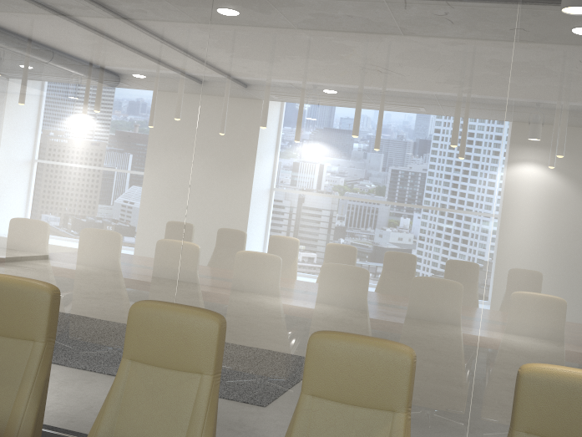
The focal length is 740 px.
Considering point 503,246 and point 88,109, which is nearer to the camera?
point 503,246

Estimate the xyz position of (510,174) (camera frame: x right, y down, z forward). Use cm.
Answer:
(132, -27, 444)

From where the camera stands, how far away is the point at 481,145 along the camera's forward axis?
177 inches

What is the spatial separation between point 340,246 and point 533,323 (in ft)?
4.12

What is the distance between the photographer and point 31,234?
5355 mm

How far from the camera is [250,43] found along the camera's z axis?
4911 millimetres

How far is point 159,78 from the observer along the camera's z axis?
5092 mm

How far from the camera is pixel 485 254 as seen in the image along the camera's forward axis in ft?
14.7

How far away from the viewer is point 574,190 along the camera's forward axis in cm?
434

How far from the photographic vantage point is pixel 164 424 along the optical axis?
3.04 meters

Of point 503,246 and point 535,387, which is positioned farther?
point 503,246

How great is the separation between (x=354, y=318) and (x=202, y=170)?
4.64 feet

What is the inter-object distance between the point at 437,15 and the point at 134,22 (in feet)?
6.86

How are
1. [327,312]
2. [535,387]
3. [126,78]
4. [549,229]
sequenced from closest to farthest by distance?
[535,387]
[549,229]
[327,312]
[126,78]

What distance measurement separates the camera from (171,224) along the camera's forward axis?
5052 mm

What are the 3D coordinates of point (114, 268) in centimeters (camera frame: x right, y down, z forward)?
(-122, 35, 517)

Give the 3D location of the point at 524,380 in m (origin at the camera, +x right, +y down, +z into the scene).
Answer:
(0.88, 0.61, 2.79)

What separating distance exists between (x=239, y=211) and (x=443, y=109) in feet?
4.86

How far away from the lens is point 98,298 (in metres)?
5.20

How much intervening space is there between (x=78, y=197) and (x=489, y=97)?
2881 mm

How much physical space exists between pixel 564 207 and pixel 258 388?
2.23 meters

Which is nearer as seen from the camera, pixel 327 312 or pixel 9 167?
pixel 327 312

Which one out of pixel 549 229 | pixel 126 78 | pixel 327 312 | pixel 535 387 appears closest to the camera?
pixel 535 387
